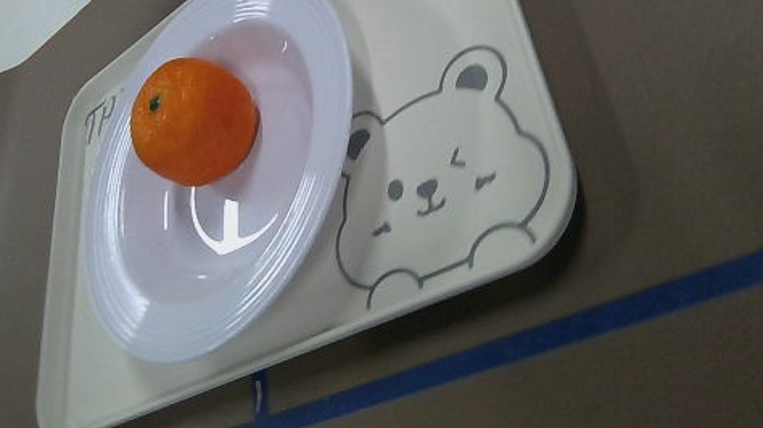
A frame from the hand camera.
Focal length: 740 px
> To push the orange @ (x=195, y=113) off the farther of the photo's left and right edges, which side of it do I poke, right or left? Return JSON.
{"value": "left"}
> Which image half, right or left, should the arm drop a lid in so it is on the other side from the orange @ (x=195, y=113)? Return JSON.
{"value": "right"}
